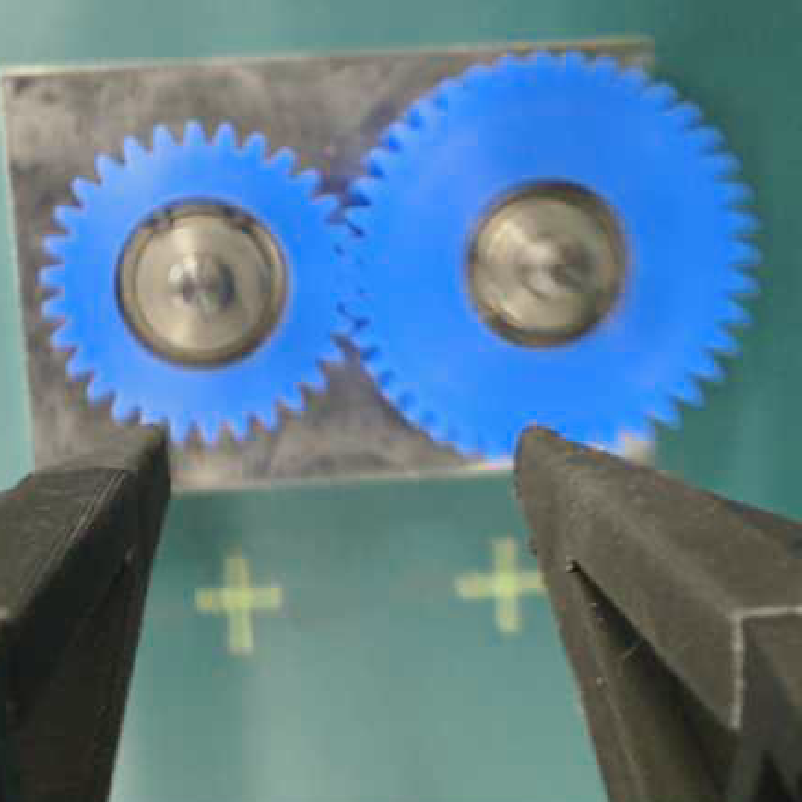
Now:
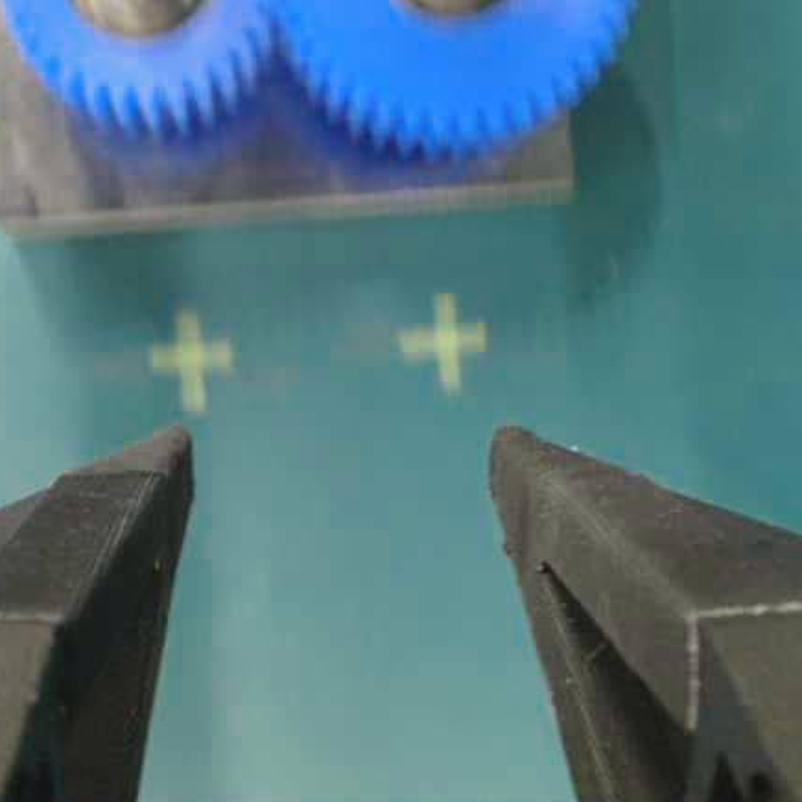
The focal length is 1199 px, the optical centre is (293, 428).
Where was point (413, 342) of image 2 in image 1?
[471, 585]
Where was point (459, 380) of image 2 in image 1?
[517, 619]
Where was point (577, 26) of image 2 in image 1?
[677, 353]
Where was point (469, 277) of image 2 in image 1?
hidden
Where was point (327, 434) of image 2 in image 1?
[378, 677]
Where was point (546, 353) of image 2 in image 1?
hidden
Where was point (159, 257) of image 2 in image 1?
[207, 497]
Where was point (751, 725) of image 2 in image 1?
on the gripper
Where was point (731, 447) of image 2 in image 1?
hidden
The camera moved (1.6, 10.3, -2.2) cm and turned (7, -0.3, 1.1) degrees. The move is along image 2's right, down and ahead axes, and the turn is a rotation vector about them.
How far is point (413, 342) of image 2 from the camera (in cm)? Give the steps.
Same point in image 1: (471, 585)
Lens distortion: small
Corrected for the turn = (471, 585) rotated by (-7, 0.3, -1.1) degrees = (486, 734)
Disparity in y = 734 - 342 = 392 px
Pixels from centre = 734 - 428 = 306 px
Depth = (focal length * move down - pixels from centre * move ahead) / disparity = (1199 * 10.3 - 306 * (-2.2)) / 392 = (12349.7 - (-673.2)) / 392 = 13022.9 / 392 = 33.2 cm
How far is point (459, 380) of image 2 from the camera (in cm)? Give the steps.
Same point in image 1: (517, 619)
Lens distortion: small
Corrected for the turn = (517, 619) rotated by (-7, 0.3, -1.1) degrees = (535, 769)
Disparity in y = 769 - 380 = 389 px
Pixels from centre = 769 - 428 = 341 px
Depth = (focal length * move down - pixels from centre * move ahead) / disparity = (1199 * 10.3 - 341 * (-2.2)) / 389 = (12349.7 - (-750.2)) / 389 = 13099.9 / 389 = 33.7 cm
